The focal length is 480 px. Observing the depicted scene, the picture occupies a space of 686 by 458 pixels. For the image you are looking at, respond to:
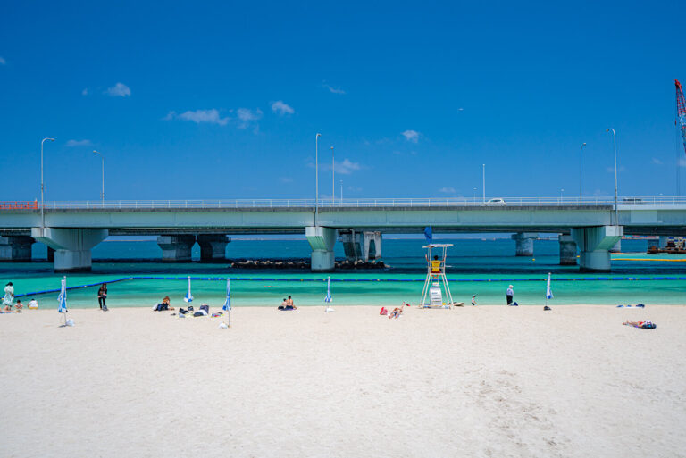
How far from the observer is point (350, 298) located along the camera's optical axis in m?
35.8

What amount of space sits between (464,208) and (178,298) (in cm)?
3491

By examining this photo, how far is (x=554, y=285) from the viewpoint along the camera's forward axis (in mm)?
46594

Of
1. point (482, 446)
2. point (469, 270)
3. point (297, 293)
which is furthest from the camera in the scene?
point (469, 270)

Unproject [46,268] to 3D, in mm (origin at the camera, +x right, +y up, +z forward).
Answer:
(-48429, -6409, 77812)

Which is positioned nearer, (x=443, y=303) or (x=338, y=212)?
(x=443, y=303)

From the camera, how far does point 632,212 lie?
5528cm

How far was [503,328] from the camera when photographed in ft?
66.5

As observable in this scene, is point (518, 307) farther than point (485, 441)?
Yes

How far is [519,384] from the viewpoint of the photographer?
1211cm

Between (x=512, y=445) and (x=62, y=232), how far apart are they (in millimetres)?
66066

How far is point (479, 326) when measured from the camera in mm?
20781

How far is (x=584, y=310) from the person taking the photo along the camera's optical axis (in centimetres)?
2619

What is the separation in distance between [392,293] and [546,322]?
1890 cm

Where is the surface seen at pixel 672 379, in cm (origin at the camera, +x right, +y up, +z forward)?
(851, -390, 1234)

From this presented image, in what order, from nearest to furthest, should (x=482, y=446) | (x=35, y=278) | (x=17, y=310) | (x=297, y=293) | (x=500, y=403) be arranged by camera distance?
1. (x=482, y=446)
2. (x=500, y=403)
3. (x=17, y=310)
4. (x=297, y=293)
5. (x=35, y=278)

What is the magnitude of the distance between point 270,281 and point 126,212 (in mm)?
21211

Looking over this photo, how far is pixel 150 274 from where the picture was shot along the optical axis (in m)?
63.2

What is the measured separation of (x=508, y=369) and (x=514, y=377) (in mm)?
813

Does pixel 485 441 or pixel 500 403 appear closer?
pixel 485 441

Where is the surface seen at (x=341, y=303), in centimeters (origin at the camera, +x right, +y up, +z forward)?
(-9, -496, 3155)

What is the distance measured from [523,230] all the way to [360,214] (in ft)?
90.4

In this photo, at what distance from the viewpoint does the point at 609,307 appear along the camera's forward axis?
90.0 feet
